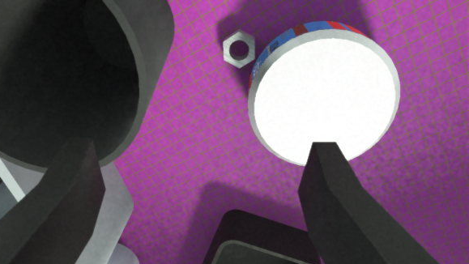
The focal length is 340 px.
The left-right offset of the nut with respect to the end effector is 0.019 m right.
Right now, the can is 0.109 m from the gripper tips.
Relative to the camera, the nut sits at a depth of 0.216 m.
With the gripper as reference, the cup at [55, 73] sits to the left.
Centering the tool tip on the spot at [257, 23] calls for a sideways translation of 0.032 m right.
